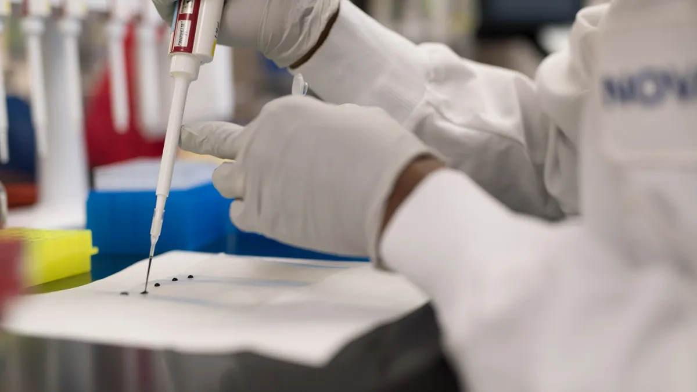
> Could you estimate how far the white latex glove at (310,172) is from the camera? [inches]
About 25.3 in from the camera.
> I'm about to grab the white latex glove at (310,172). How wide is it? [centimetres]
I'd estimate 10.0 cm.
